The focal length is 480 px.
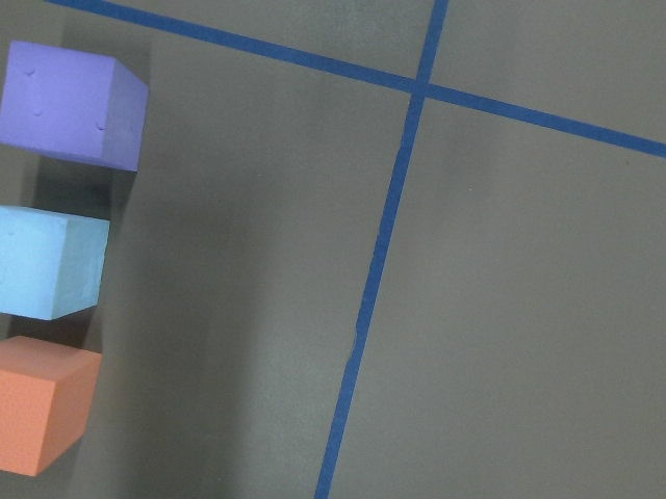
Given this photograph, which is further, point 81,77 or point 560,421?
point 560,421

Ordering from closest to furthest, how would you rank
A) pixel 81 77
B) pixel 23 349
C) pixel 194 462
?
pixel 81 77, pixel 23 349, pixel 194 462

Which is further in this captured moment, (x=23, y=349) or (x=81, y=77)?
(x=23, y=349)

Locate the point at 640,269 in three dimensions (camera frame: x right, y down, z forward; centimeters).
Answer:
(23.3, 1.7, 36.3)

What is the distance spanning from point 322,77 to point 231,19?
0.250ft

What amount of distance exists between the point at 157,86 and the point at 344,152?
0.142 m

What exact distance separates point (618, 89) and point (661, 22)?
60 mm

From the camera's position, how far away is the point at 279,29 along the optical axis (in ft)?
1.131

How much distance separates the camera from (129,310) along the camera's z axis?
0.348m

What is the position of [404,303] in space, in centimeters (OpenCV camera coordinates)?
(5.3, 4.1, 35.7)

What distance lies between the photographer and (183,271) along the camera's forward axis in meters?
0.349

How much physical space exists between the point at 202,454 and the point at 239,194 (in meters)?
0.194

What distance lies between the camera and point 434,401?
14.22 inches

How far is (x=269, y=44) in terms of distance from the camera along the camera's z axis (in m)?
0.345

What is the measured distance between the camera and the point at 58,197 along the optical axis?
0.343 meters

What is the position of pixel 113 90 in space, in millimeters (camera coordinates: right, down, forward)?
(-131, -94, 287)

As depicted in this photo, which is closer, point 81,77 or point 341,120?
point 81,77

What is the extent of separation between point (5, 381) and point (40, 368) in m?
0.020

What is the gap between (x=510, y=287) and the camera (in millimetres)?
360

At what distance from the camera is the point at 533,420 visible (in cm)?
36.5

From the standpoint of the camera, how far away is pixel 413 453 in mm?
362

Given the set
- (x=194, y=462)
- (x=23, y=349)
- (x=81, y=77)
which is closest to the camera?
(x=81, y=77)

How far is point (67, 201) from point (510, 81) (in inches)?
13.12
